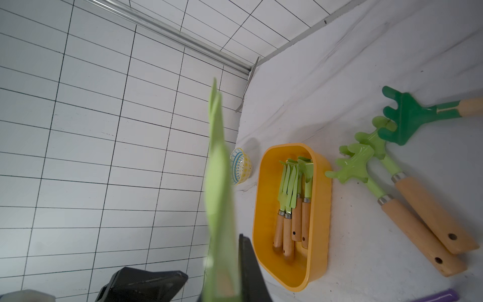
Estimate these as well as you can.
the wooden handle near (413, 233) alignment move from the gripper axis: 21.5cm right, 8.6cm down
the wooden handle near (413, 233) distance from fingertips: 24.5cm
